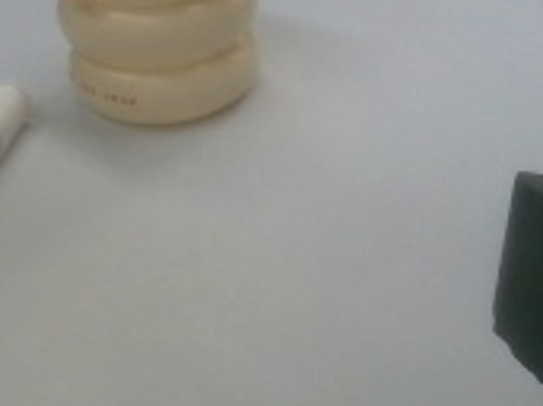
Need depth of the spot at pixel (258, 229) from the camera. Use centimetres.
28.7 centimetres
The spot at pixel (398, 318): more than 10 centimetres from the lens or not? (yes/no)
yes
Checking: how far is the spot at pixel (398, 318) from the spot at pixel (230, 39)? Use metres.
0.155 metres
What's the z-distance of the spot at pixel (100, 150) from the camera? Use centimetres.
33.1 centimetres
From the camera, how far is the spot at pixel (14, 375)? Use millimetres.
229 millimetres
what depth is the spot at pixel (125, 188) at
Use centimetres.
30.7 centimetres
